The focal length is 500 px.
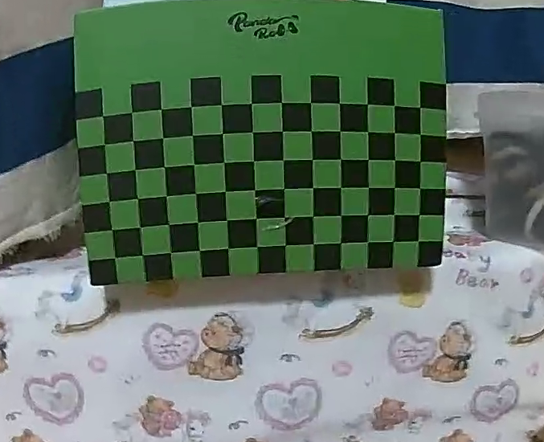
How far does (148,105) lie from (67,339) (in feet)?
0.418

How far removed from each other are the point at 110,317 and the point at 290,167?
0.387 ft

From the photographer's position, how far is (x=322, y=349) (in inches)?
10.08

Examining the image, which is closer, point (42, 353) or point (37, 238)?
point (42, 353)

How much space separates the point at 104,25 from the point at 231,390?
0.196 m

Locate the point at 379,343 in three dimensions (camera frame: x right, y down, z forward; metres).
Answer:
(0.059, 0.065, 0.259)

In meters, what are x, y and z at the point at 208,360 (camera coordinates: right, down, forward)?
(-0.033, 0.072, 0.249)

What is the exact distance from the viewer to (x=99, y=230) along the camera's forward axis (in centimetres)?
21.8

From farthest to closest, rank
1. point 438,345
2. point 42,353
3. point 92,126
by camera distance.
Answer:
point 438,345
point 42,353
point 92,126

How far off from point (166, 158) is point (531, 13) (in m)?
0.317

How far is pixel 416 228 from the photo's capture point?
0.773 ft

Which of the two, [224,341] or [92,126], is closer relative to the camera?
[92,126]

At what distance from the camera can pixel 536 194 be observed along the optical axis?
0.955 feet

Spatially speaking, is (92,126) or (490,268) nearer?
(92,126)

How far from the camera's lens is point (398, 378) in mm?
263

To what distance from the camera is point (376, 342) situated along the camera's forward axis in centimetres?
25.9

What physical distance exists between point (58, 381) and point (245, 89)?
0.179 meters

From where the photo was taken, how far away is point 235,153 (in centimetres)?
22.0

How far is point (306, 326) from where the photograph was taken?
10.01 inches

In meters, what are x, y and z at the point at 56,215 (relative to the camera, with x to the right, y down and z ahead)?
(-0.132, -0.008, 0.286)

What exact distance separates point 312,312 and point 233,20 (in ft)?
0.494

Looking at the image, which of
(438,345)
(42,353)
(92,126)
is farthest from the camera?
(438,345)

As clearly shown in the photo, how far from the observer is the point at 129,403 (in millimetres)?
246
